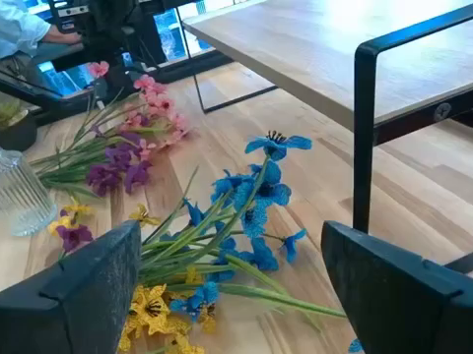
If the gripper were to line up with the blue heads at pixel (254, 192), would it shift left or right? Tell me briefly. My answer: right.
How far ahead of your fingertips is the blue heads at pixel (254, 192), counting only the way the gripper faces? (in inches) Tell me briefly. 3.7 inches or so.
